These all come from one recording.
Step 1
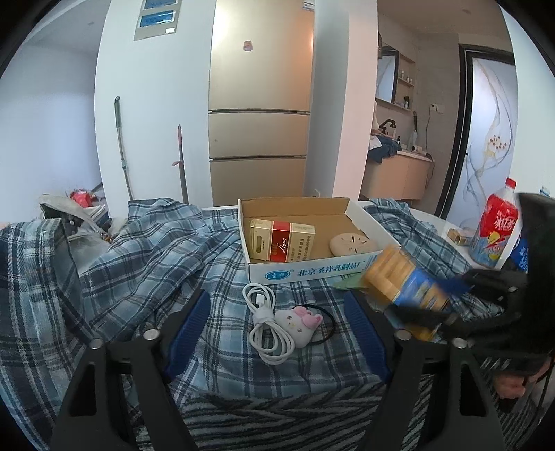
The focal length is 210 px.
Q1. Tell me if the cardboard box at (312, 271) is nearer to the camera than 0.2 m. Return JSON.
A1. {"estimate": false}

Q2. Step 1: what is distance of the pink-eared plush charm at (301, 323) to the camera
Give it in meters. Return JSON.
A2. {"estimate_m": 0.198}

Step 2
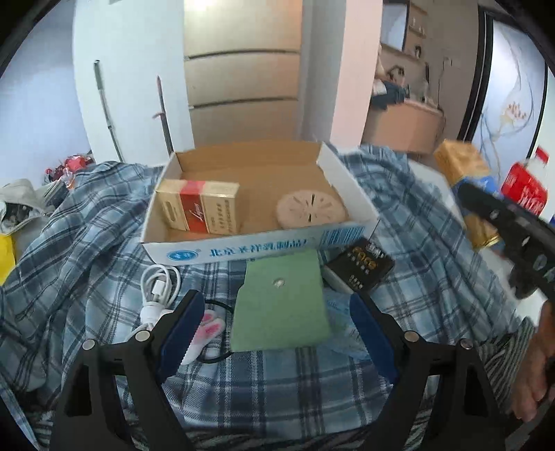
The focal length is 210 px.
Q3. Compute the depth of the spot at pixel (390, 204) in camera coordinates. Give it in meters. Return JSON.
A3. {"estimate_m": 0.286}

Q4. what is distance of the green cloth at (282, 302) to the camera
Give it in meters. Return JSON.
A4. {"estimate_m": 0.158}

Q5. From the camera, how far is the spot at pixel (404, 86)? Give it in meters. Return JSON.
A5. {"estimate_m": 1.299}

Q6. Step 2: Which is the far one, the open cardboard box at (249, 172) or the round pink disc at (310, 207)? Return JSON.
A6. {"estimate": "open cardboard box"}

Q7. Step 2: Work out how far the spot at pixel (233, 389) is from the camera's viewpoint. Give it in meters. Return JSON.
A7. {"estimate_m": 0.126}

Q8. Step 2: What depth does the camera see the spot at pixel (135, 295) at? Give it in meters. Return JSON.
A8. {"estimate_m": 0.170}

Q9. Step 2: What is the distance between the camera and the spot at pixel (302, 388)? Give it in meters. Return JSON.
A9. {"estimate_m": 0.129}

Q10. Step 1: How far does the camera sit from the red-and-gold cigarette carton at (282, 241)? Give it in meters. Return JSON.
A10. {"estimate_m": 0.293}

